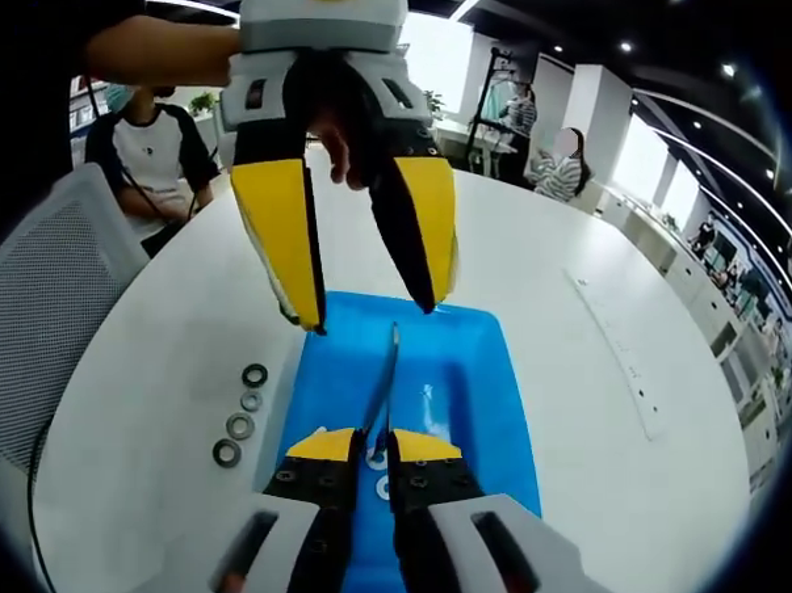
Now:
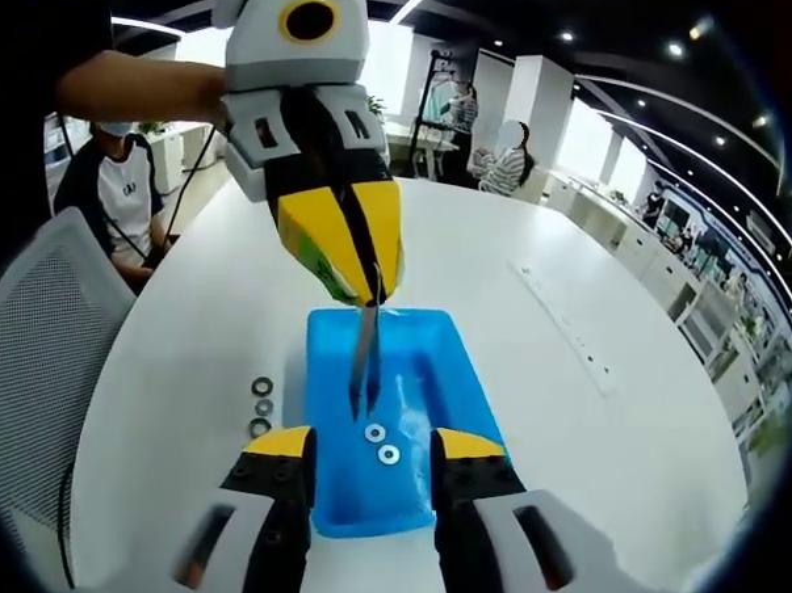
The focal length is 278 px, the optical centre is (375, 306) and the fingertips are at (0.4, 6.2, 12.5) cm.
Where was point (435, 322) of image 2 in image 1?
[479, 325]
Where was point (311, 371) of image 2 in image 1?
[307, 369]
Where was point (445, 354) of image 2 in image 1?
[485, 365]
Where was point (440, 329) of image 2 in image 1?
[484, 335]
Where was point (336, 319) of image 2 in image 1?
[357, 307]
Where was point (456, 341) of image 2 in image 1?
[501, 351]
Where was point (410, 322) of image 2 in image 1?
[450, 321]
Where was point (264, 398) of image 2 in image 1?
[254, 390]
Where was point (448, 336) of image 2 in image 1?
[492, 344]
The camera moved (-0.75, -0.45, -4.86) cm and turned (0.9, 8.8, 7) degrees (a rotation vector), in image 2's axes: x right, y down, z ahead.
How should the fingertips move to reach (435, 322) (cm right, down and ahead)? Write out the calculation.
Same point in image 1: (479, 325)
Lens distortion: small
Corrected for the turn = (479, 325) rotated by (-0.9, -8.8, -7) degrees = (434, 319)
Parallax in y = 319 - 322 = -3 px, too small to triangulate
Depth ≈ 24.4 cm
Right of the camera = (x - centre x) * depth / focal length = (435 - 375) * 24.4 / 278 = 5.3 cm
Down from the camera = (y - centre y) * depth / focal length = (322 - 306) * 24.4 / 278 = 1.4 cm
From the fingertips = (right, down, depth) - fingertips = (5.3, 1.4, 24.4) - (0.4, 6.2, 12.5) = (4.9, -4.8, 11.9) cm
Would the fingertips close on that exact spot? no
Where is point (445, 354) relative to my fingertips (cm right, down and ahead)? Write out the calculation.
Same point in image 1: (485, 365)
Lens distortion: small
Corrected for the turn = (485, 365) rotated by (-0.9, -8.8, -7) degrees = (445, 356)
Parallax in y = 356 - 354 = 2 px, too small to triangulate
Depth ≈ 23.2 cm
Right of the camera ≈ 6.0 cm
Down from the camera ≈ 4.2 cm
From the fingertips = (right, down, depth) - fingertips = (6.0, 4.2, 23.2) - (0.4, 6.2, 12.5) = (5.6, -2.0, 10.7) cm
Would the fingertips close on that exact spot? no
